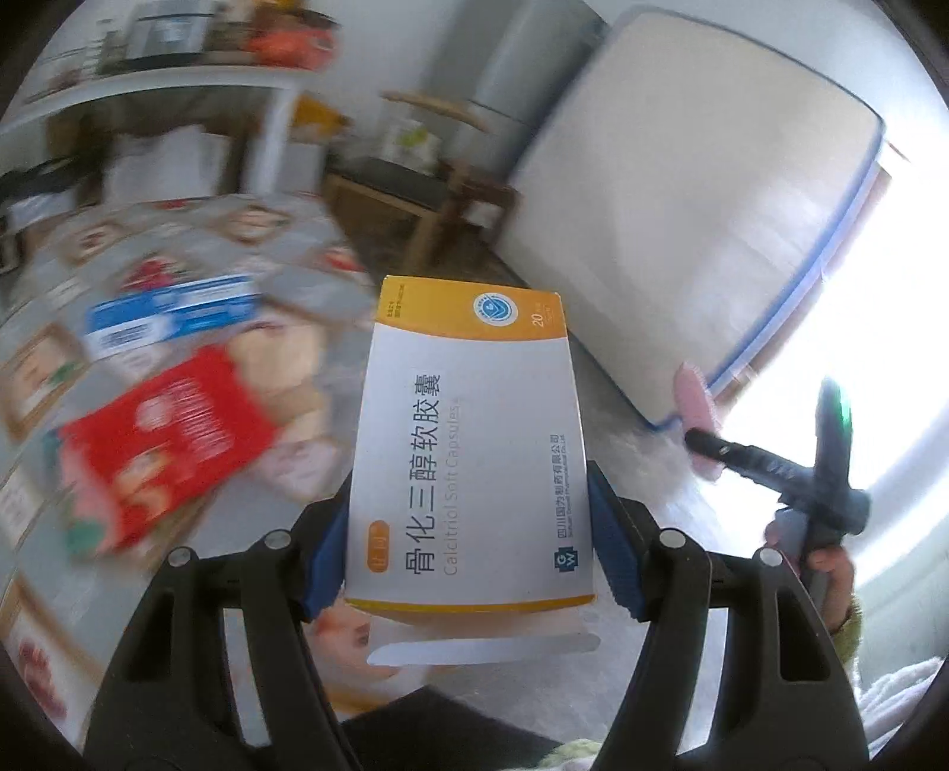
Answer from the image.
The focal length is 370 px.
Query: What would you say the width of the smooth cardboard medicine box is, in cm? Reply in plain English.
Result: Side to side, the width of the smooth cardboard medicine box is about 6.8 centimeters.
